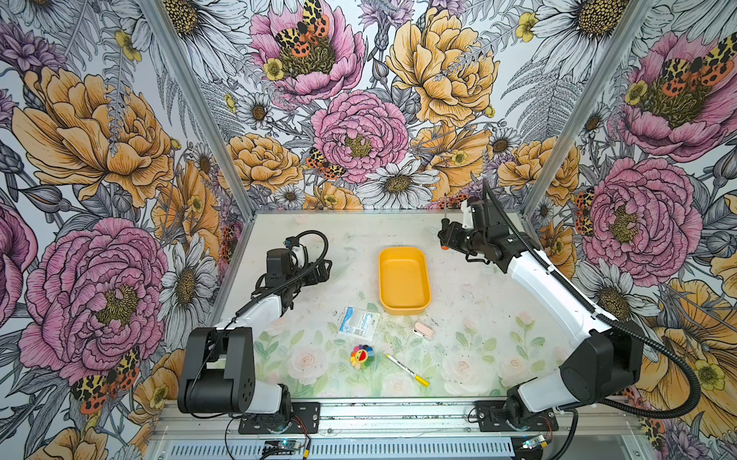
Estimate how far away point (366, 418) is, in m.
0.77
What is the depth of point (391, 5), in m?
0.75
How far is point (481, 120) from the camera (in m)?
0.97
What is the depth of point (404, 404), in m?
0.79
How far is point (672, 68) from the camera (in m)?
0.67
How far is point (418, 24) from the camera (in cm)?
77.7
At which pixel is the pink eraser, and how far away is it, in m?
(425, 331), 0.878 m
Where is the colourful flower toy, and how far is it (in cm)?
(361, 356), 84.2 cm
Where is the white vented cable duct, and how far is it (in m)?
(501, 449), 0.717 m
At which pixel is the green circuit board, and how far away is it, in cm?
(287, 444), 71.8 cm
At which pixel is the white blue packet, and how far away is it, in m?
(359, 323), 0.914 m
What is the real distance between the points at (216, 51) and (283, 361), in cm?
90.3
